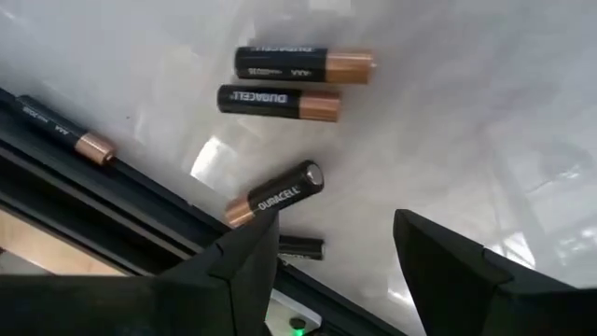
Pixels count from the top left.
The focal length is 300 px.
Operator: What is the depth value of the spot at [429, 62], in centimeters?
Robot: 9.2 centimeters from the camera.
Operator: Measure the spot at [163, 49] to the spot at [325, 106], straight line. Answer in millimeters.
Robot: 64 millimeters or so.
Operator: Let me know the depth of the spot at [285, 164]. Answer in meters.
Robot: I'd say 0.129 meters.
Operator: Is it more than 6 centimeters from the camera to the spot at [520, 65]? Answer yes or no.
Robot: yes
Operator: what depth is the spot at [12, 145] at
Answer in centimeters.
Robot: 13.5 centimeters.
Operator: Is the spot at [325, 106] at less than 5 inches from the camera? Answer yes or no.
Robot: yes
